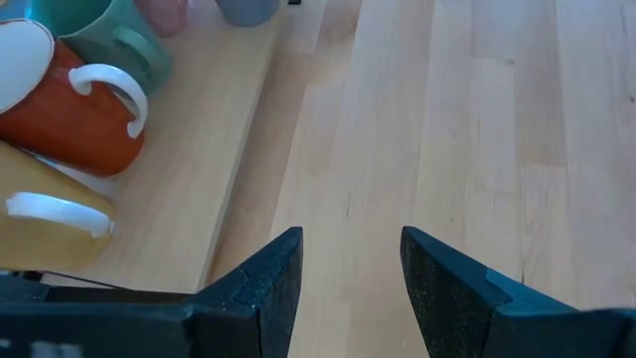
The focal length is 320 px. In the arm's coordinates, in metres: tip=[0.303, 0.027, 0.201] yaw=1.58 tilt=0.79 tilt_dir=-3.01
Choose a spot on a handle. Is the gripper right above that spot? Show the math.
Handle: pixel (30, 205)
Spot straight below the gripper: (359, 297)
Gap right in the image: about -0.202 m
Gap up in the image: about 0.043 m
Image right, in the arm's axes = (cos(yaw), sin(yaw)) = (cos(1.58), sin(1.58)) = (-0.009, 1.000)
Image up, in the arm's axes = (-sin(yaw), cos(yaw)) = (-1.000, -0.009)
Move = gap right * image right + gap up * image up = -0.202 * (-0.009, 1.000) + 0.043 * (-1.000, -0.009) = (-0.041, -0.202) m
Target = tip + move = (0.303, 0.027) + (-0.041, -0.202) = (0.262, -0.175) m
Length of the move = sqrt((-0.041)^2 + (-0.202)^2) = 0.206 m
Lined up (within 0.02 m)? 0.206 >= 0.02, so no
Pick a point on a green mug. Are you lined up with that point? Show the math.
Green mug: pixel (100, 26)
Spot straight below the gripper: (359, 297)
Gap right in the image: about -0.206 m
Gap up in the image: about 0.205 m
Image right, in the arm's axes = (cos(yaw), sin(yaw)) = (cos(1.58), sin(1.58)) = (-0.009, 1.000)
Image up, in the arm's axes = (-sin(yaw), cos(yaw)) = (-1.000, -0.009)
Move = gap right * image right + gap up * image up = -0.206 * (-0.009, 1.000) + 0.205 * (-1.000, -0.009) = (-0.203, -0.208) m
Target = tip + move = (0.303, 0.027) + (-0.203, -0.208) = (0.100, -0.181) m
Length of the move = sqrt((-0.203)^2 + (-0.208)^2) = 0.291 m
Lined up (within 0.02 m)? 0.291 >= 0.02, so no
